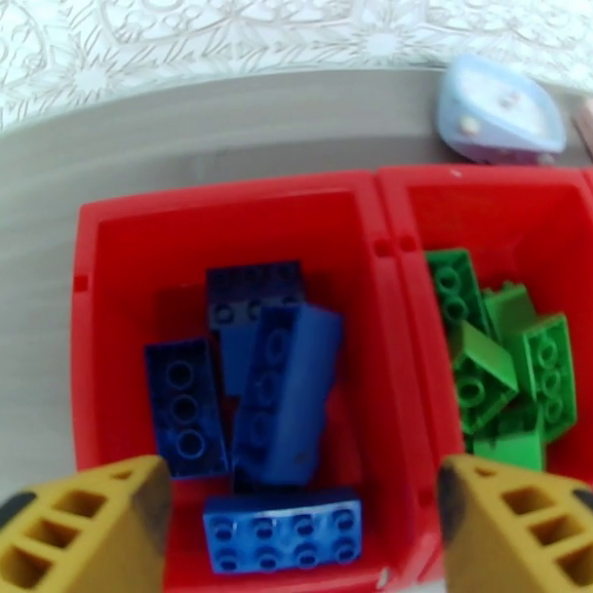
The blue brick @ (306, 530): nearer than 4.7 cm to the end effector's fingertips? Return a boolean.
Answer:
false
